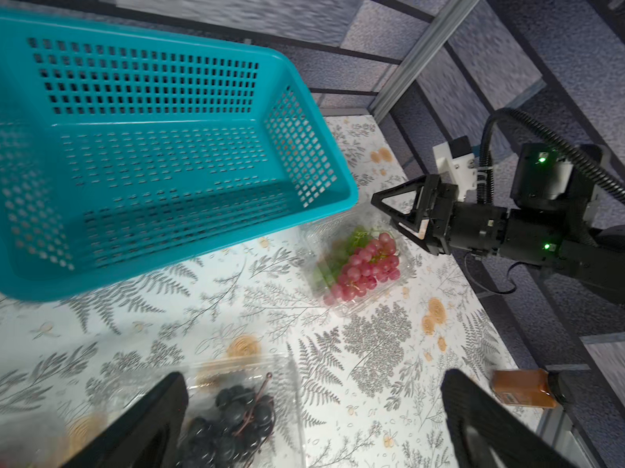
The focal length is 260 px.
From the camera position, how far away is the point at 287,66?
1.294 ft

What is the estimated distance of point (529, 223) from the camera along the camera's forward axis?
0.926 feet

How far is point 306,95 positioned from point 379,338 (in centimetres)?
36.6

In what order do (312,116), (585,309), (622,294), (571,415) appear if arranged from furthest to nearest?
1. (571,415)
2. (585,309)
3. (312,116)
4. (622,294)

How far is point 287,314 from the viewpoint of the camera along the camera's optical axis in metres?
0.359

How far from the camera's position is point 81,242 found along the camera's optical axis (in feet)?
0.918

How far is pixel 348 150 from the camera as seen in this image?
56.2 cm

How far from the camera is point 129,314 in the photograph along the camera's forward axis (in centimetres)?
27.7

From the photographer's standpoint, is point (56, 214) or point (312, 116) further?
point (312, 116)

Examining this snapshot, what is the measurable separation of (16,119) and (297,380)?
40.0cm

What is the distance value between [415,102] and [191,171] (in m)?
0.547

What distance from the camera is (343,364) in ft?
1.212

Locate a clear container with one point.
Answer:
[316,243]

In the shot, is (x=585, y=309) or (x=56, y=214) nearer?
(x=56, y=214)

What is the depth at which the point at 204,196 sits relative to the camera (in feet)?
1.199

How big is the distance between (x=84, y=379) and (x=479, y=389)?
32.0cm

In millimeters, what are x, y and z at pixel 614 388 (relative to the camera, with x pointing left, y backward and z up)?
(-559, -491, -268)

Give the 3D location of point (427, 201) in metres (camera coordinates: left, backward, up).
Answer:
(-0.131, -0.301, 0.035)
